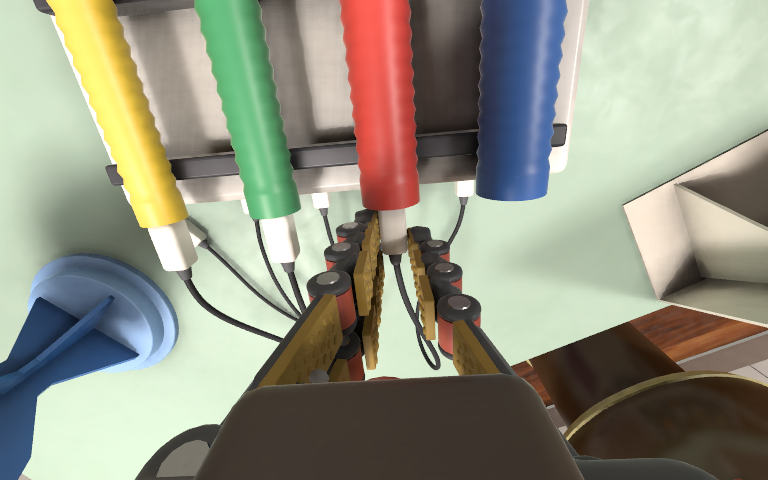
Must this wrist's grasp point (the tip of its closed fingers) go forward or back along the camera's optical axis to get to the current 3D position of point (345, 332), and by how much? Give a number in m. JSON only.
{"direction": "back", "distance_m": 0.064}

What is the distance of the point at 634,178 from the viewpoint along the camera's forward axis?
1.027 feet

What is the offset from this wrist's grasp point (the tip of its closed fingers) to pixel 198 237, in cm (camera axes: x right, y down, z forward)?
(-20.4, -1.1, 16.2)

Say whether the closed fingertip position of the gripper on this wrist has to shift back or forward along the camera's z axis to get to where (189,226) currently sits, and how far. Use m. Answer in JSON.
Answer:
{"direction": "forward", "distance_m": 0.162}

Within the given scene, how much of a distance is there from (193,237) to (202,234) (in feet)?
0.033

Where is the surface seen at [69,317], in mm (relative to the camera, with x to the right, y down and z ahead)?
(-359, 89, 353)

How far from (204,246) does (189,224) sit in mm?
28

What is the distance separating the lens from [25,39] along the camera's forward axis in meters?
0.274

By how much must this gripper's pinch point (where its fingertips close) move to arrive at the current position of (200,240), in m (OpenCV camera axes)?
(-0.203, -0.008, 0.163)

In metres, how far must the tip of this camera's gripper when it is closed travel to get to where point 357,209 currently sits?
0.170

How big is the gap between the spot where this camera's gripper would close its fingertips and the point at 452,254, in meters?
0.194

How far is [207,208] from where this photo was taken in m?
0.332

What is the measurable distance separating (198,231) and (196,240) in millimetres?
11

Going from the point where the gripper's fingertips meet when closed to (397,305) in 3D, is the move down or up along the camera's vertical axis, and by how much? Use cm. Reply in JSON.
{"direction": "down", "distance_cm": 7.1}

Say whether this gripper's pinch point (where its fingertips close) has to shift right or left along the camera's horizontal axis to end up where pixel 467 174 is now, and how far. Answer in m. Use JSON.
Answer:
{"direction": "right", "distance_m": 0.047}

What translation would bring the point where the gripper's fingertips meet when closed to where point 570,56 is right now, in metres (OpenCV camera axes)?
(0.096, -0.109, 0.001)

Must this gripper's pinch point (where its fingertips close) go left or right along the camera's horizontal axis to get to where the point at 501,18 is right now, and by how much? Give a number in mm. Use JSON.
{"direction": "right", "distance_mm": 43}

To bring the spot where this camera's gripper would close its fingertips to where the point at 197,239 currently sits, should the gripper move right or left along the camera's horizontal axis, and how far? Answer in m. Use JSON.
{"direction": "left", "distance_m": 0.205}

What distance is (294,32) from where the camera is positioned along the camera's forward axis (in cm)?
16.7

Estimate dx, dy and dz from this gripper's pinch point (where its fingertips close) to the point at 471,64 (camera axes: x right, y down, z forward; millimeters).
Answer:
(42, -106, 3)
